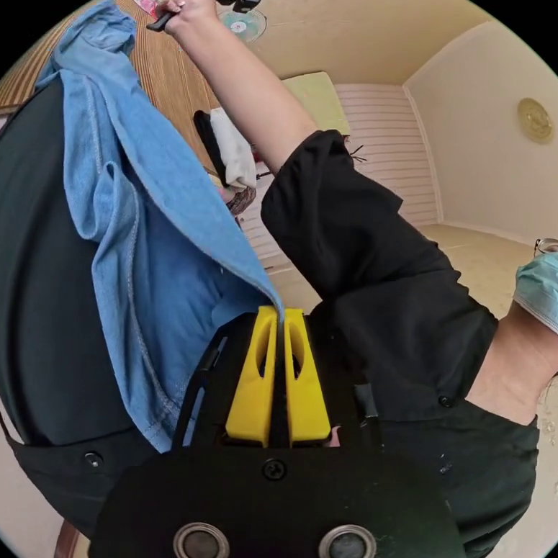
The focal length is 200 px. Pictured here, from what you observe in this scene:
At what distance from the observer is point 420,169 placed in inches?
113.26

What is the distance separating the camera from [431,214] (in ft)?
10.16

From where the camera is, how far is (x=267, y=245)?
3.51m

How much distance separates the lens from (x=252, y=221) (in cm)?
338.6

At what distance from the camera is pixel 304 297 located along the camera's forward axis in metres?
1.57

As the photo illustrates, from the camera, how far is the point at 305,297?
5.098 feet

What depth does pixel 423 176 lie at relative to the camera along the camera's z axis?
2.91m

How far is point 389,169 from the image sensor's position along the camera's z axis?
293.6 centimetres

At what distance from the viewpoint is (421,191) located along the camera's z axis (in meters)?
3.00
